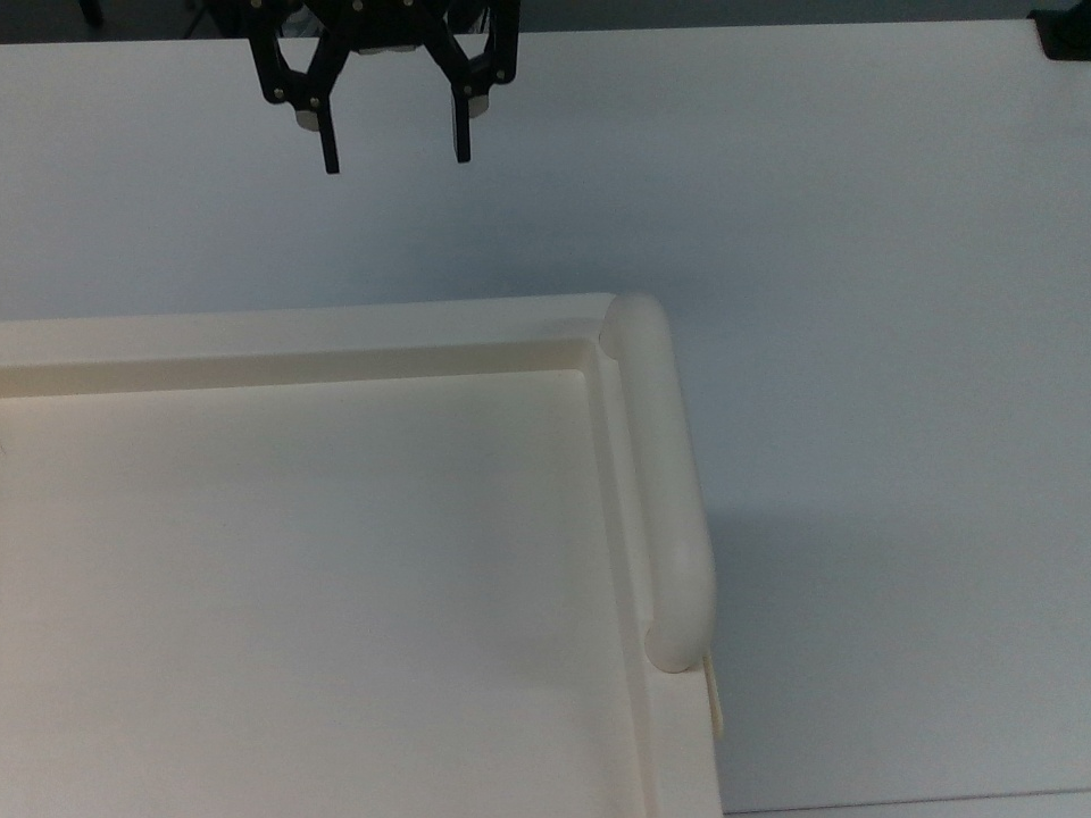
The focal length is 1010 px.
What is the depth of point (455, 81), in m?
0.55
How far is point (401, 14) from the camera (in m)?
0.52
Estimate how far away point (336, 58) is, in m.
0.53
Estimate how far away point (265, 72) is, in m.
0.53
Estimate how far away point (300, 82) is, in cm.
54.2
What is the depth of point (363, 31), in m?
0.52
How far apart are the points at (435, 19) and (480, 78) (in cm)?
4.4
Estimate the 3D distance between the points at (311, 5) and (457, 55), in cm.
7.8
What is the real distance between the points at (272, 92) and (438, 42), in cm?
9.2
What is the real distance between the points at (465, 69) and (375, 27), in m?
0.05
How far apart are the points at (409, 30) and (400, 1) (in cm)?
2.0
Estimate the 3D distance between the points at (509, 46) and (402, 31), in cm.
5.7
